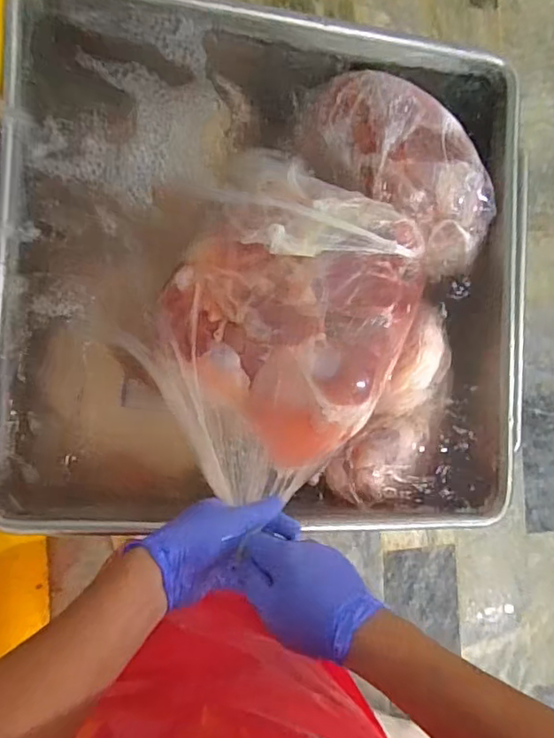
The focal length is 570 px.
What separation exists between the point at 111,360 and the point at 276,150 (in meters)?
0.346

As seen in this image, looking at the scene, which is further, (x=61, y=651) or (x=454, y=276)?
(x=454, y=276)

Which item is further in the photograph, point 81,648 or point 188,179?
point 188,179

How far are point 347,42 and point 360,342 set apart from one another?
1.322 feet

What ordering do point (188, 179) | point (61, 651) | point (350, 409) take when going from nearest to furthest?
1. point (61, 651)
2. point (350, 409)
3. point (188, 179)

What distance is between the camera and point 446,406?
78.0 centimetres

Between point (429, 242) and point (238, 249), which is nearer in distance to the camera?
point (238, 249)

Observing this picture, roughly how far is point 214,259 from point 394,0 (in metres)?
1.126

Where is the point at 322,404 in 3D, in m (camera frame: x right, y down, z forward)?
(0.050, 0.040, 0.628)

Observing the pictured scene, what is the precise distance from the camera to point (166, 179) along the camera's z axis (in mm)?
711

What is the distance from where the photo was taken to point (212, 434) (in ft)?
1.924

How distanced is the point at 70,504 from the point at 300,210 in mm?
454

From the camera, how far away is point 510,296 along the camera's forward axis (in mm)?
774

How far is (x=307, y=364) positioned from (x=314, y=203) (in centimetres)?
20.6

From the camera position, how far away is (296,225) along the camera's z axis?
0.682m

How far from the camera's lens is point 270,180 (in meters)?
0.725

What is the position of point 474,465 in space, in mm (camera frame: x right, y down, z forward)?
(269, 132, 773)

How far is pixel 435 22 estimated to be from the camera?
4.692 feet

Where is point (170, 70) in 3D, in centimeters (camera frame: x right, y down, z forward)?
(-13.2, -36.9, 70.1)

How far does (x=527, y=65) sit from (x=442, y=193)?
98.9 centimetres

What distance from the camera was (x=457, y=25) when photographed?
1.431 meters

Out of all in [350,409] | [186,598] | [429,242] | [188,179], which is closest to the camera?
[186,598]

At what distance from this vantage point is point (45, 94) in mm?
666
